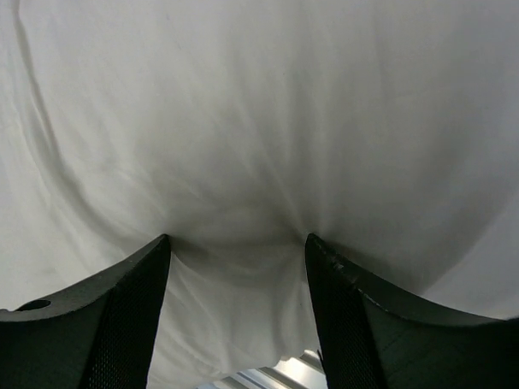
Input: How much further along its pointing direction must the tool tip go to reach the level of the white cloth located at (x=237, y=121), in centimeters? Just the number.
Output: 2.4
